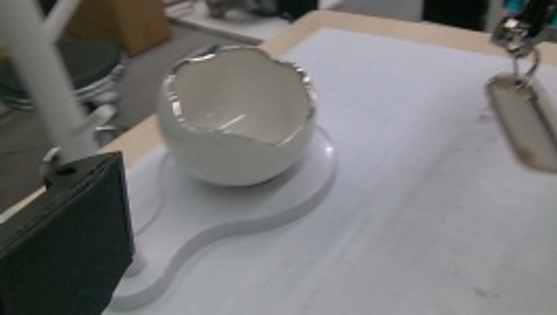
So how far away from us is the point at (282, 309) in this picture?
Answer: 316 mm.
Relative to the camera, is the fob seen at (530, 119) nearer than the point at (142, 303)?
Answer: No.
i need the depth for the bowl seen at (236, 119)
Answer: 437 mm.
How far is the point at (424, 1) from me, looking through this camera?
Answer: 2274 mm.
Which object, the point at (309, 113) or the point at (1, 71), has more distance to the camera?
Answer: The point at (1, 71).
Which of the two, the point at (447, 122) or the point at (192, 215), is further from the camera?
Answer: The point at (447, 122).
